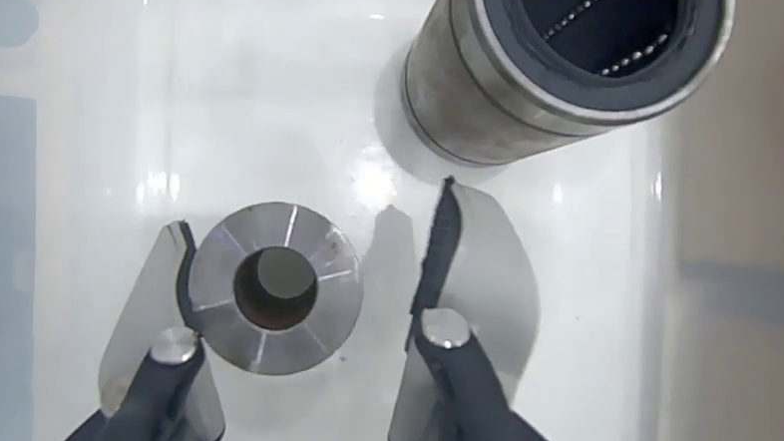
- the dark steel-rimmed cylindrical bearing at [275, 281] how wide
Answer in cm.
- 3.6 centimetres.
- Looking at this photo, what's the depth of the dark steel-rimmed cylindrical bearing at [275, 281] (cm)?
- 10.9 centimetres.
